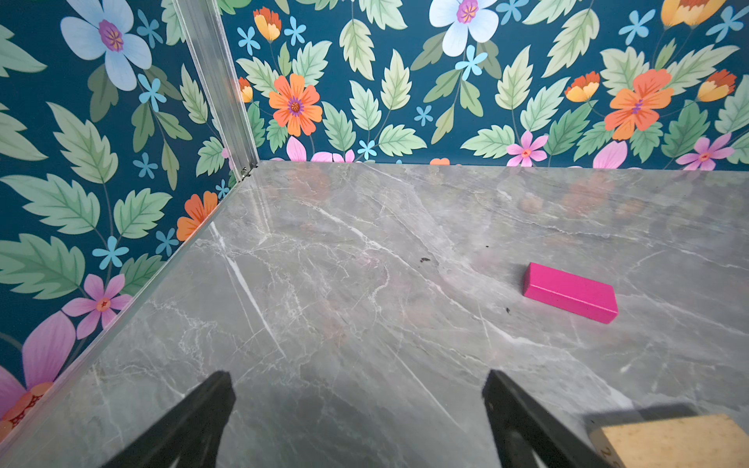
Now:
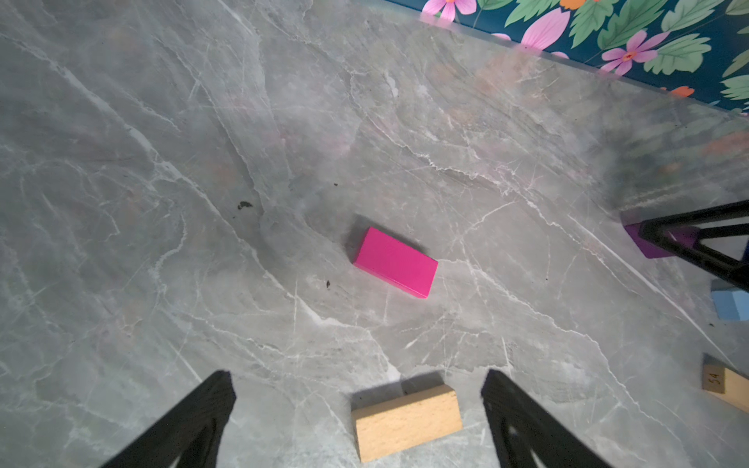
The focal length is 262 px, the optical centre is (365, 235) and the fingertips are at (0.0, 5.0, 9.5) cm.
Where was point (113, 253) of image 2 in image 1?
[346, 287]
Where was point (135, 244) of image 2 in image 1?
[359, 282]
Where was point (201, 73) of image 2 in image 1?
[385, 202]
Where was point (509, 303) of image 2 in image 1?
[732, 335]
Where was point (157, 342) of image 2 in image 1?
[379, 345]
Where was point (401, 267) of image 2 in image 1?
[577, 290]
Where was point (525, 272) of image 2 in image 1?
[729, 306]
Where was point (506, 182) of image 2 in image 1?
[644, 238]
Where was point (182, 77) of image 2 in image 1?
[375, 205]
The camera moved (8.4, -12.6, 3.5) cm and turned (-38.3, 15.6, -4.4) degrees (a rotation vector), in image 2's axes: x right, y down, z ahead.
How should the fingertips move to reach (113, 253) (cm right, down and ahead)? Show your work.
Same point in image 1: (346, 287)
Lens distortion: small
Corrected for the turn = (346, 287) rotated by (38.3, -15.6, 4.4) degrees = (265, 92)
Parallax in y = 92 - 253 = -161 px
Pixels from centre = 92 - 235 = -143 px
Depth = (focal length × move down - pixels from centre × move ahead) / parallax = (262 × (-12.6) - (-143) × 3.5) / (-161) = (-3301.2 - (-500.5)) / (-161) = -2800.7 / (-161) = 17.4 cm
Right of the camera = (x - centre x) × depth / focal length = (113 - 365) × 17.4 / 262 = -16.7 cm
Down from the camera = (y - centre y) × depth / focal length = (253 - 235) × 17.4 / 262 = 1.2 cm
From the fingertips = (right, down, depth) - fingertips = (-16.7, 1.2, 17.4) - (0.0, 5.0, 9.5) = (-16.7, -3.8, 7.9) cm
Would closing now pinch that exact spot? no
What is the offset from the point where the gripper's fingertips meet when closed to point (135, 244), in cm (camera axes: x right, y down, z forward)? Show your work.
Same point in image 1: (359, 282)
Lens distortion: small
Corrected for the turn = (359, 282) rotated by (38.3, -15.6, 4.4) degrees = (281, 87)
Parallax in y = 87 - 244 = -157 px
Pixels from centre = 87 - 235 = -148 px
Depth = (focal length × move down - pixels from centre × move ahead) / parallax = (262 × (-12.6) - (-148) × 3.5) / (-157) = (-3301.2 - (-518)) / (-157) = -2783.2 / (-157) = 17.7 cm
Right of the camera = (x - centre x) × depth / focal length = (135 - 365) × 17.7 / 262 = -15.5 cm
Down from the camera = (y - centre y) × depth / focal length = (244 - 235) × 17.7 / 262 = 0.6 cm
From the fingertips = (right, down, depth) - fingertips = (-15.5, 0.6, 17.7) - (0.0, 5.0, 9.5) = (-15.5, -4.4, 8.2) cm
Would closing now pinch that exact spot? no
